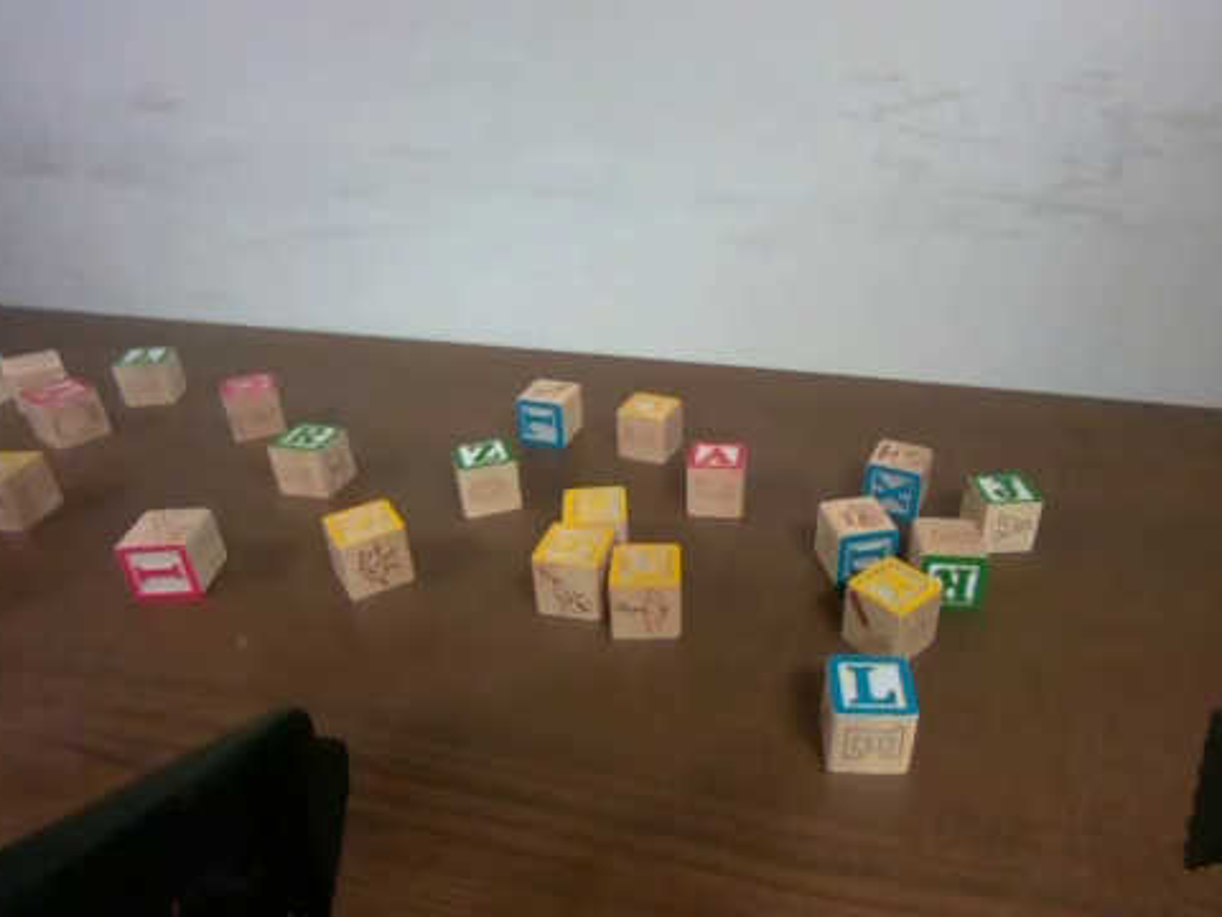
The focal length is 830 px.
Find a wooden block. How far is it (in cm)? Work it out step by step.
Position in the image: (370, 556)
Edges: (358, 508), (381, 589)
Size in the image = sqrt((381 - 358)^2 + (589 - 508)^2) = 84 px
Real size: about 4.0 cm
Distance = focal length * real size / size in the image = 830 * 4.0 / 84 = 39.5 cm
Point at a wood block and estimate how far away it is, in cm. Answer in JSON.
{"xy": [3, 485], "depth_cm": 41.5}
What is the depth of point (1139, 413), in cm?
58.7
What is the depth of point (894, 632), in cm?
34.3
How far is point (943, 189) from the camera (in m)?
0.55
